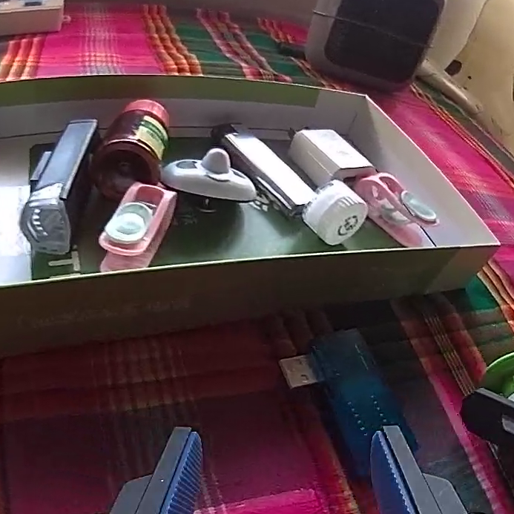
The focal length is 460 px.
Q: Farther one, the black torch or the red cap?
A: red cap
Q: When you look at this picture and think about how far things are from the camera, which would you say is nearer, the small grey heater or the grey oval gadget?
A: grey oval gadget
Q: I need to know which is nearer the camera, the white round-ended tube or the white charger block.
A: white round-ended tube
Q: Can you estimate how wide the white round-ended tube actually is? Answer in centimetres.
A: 2.7
